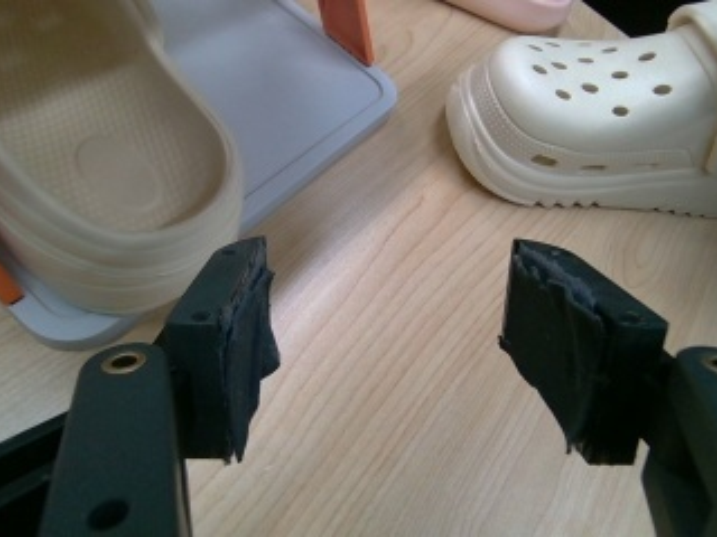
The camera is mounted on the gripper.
which farther the spot at pixel [334, 390] vs the spot at pixel [532, 218] = the spot at pixel [532, 218]
measured depth of the spot at pixel [364, 110] = 29 centimetres
distance camera to the spot at pixel [680, 50] = 28 centimetres
closer to viewer the spot at pixel [39, 66] vs the spot at pixel [527, 191] = the spot at pixel [39, 66]
Euclidean the spot at pixel [527, 191]–the spot at pixel [680, 50] = 11 centimetres
